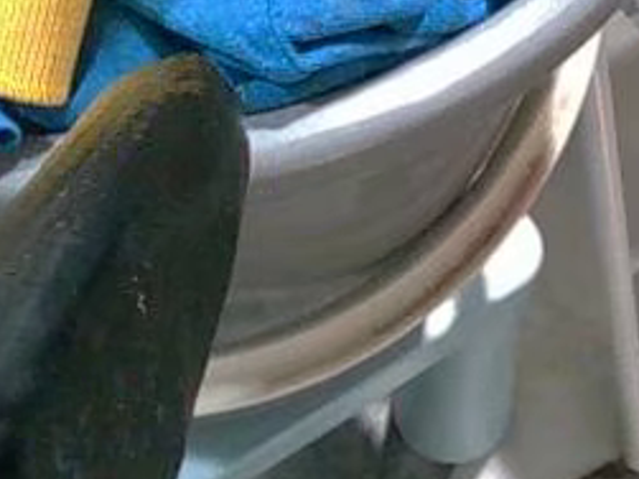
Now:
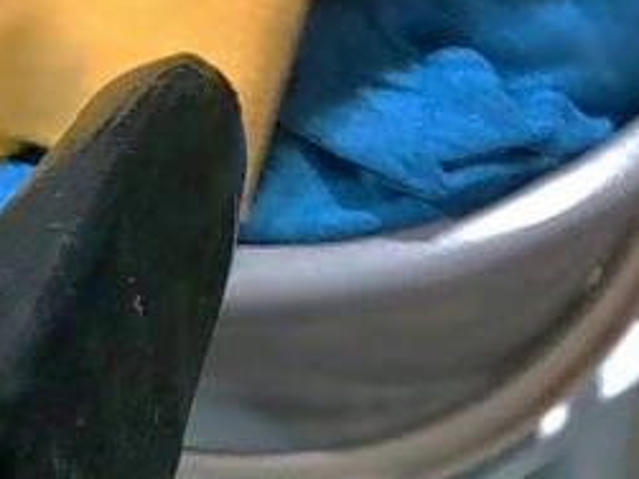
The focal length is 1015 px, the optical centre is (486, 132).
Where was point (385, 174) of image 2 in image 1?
[229, 53]
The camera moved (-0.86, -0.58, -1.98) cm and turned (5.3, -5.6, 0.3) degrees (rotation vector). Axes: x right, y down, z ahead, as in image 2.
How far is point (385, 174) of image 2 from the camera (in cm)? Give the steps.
In image 1: (229, 53)
Lens distortion: small
Corrected for the turn = (229, 53) rotated by (-5.3, 5.6, -0.3) degrees = (333, 149)
Disparity in x = 333 - 385 = -52 px
Pixels from centre = 333 - 486 = -153 px
Depth = (focal length × move right - pixels from centre × move ahead) / disparity = (1015 × (-0.86) - (-153) × (-1.98)) / (-52) = (-872.9 - 302.94) / (-52) = -1175.84 / (-52) = 22.6 cm
